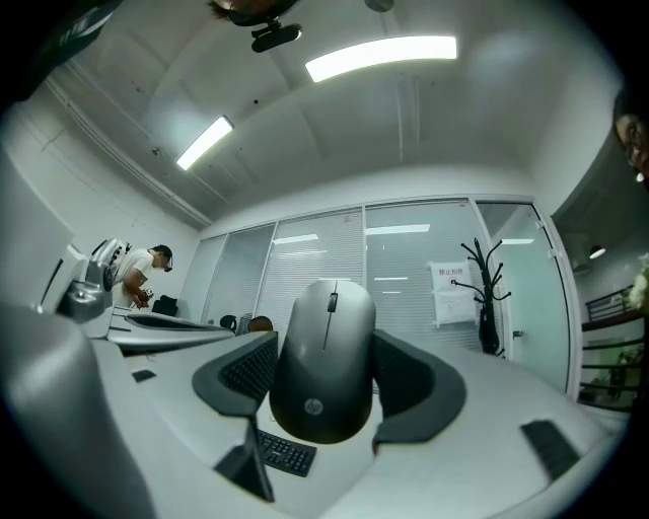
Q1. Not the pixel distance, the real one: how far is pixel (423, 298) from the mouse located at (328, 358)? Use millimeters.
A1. approximately 1150 mm

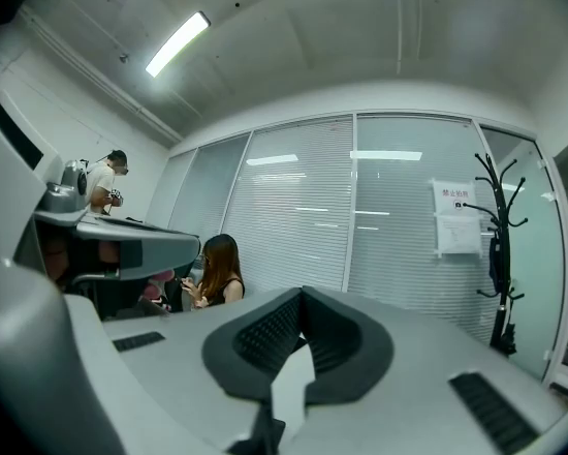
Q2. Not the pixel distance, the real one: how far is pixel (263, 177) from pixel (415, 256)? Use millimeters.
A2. approximately 1220 mm

